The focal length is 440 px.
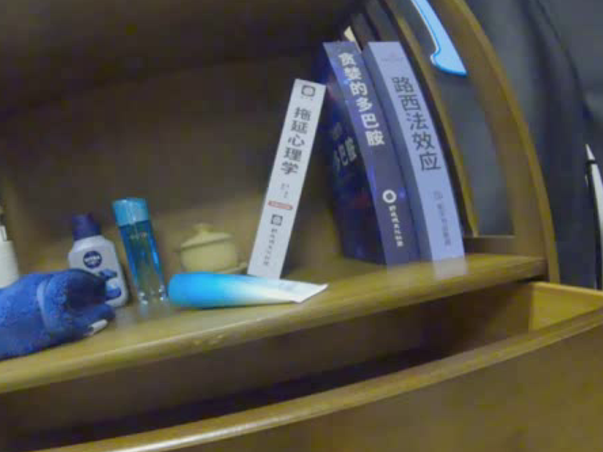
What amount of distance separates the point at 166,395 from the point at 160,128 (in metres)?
0.418

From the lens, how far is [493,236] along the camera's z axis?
376mm

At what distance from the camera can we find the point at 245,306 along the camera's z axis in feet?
1.026

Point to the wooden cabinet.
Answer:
(117, 16)

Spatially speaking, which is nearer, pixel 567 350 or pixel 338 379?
pixel 567 350

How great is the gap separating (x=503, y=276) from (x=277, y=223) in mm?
229

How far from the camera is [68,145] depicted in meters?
0.567

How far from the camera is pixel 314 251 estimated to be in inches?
23.82

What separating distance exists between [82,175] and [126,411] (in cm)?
37.9

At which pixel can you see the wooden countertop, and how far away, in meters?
[360, 295], 0.280 meters

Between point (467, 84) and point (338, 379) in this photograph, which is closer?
point (338, 379)

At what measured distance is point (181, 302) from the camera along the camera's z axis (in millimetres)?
338

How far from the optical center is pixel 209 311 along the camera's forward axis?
1.054ft

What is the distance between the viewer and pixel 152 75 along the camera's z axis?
1.983ft

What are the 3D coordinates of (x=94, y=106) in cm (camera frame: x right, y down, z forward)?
(-28.2, -21.8, 58.2)

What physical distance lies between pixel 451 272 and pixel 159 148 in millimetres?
445

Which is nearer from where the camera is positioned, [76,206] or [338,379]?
[338,379]

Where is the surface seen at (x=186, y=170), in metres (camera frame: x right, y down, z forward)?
(-0.153, -0.093, 0.602)

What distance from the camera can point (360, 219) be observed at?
0.473 meters
